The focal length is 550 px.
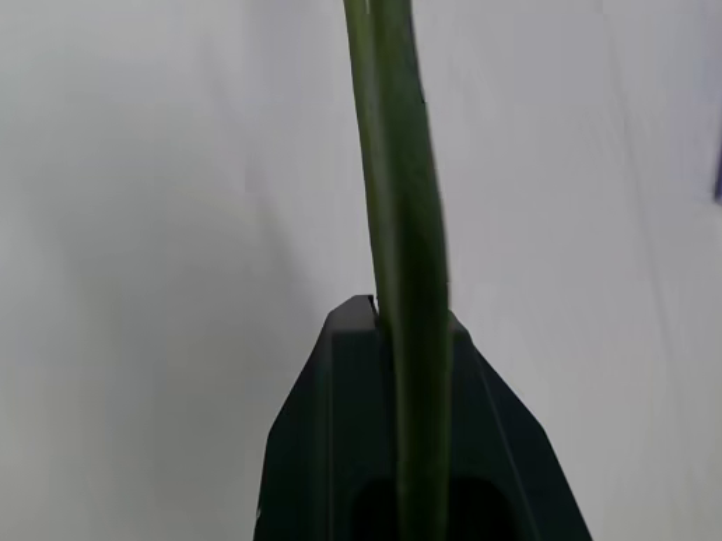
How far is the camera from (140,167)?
0.15 metres

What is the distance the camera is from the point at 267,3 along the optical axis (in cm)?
16.2

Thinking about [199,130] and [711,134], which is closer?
[199,130]

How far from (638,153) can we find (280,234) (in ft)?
0.66

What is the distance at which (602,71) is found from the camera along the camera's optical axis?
259 millimetres

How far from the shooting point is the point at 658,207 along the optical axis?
296 mm

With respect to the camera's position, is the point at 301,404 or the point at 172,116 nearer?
the point at 301,404

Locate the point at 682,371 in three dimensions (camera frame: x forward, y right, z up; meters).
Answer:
(0.326, 0.184, -0.058)

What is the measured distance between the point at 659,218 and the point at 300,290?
21.5 centimetres

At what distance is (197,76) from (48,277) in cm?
7.0

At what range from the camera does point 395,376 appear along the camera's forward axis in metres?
0.07

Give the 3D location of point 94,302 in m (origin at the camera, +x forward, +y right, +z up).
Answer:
(0.148, -0.074, -0.009)

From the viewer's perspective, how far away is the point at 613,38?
0.857 ft

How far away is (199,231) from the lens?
162 mm

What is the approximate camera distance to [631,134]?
27.7cm

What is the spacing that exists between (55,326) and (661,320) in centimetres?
29.6

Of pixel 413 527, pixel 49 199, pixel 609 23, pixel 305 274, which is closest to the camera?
pixel 413 527

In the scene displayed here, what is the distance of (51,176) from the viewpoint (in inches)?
5.47

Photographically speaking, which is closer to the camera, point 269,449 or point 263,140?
point 269,449

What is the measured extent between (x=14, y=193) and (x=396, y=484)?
0.13 metres

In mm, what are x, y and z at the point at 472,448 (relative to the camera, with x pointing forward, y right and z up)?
(64, 13, -20)

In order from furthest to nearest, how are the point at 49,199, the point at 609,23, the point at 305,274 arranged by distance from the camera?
the point at 609,23, the point at 305,274, the point at 49,199

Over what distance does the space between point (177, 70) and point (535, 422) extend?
5.32 inches
